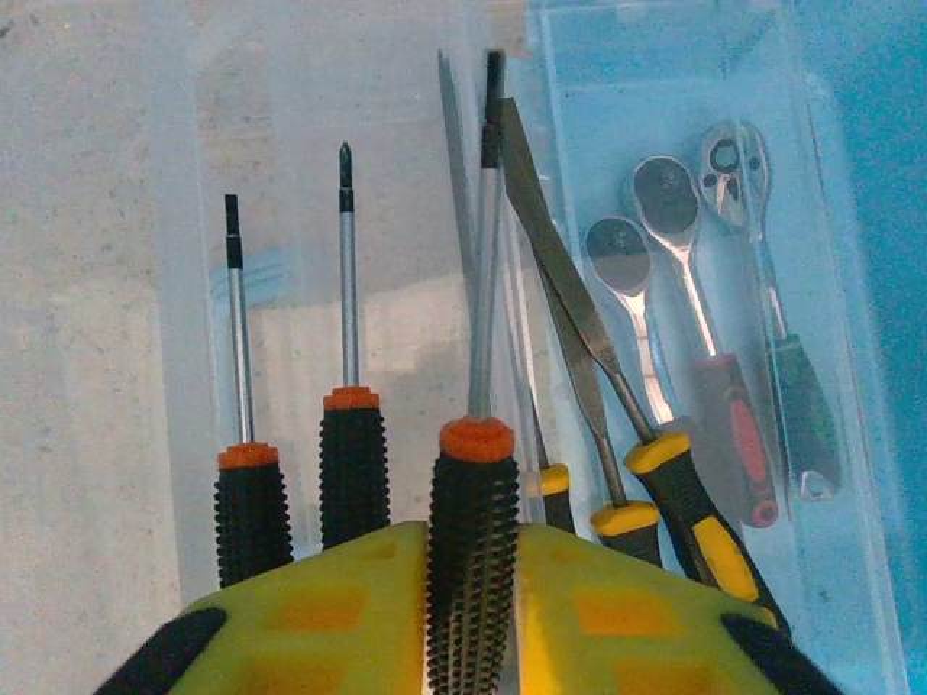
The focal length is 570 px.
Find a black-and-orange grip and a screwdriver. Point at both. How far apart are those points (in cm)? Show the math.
Black-and-orange grip: at (713, 556), depth ≈ 13.8 cm
Screwdriver: at (352, 464), depth ≈ 10.2 cm
Offset across the image ≈ 8.7 cm
Depth offset = 13.8 − 10.2 = 3.6 cm
Straight-line distance = √(offset across the image² + depth offset²) = √(8.7² + 3.6²) = 9.4 cm
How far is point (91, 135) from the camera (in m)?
0.227
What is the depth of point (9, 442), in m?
0.216
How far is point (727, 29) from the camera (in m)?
0.222
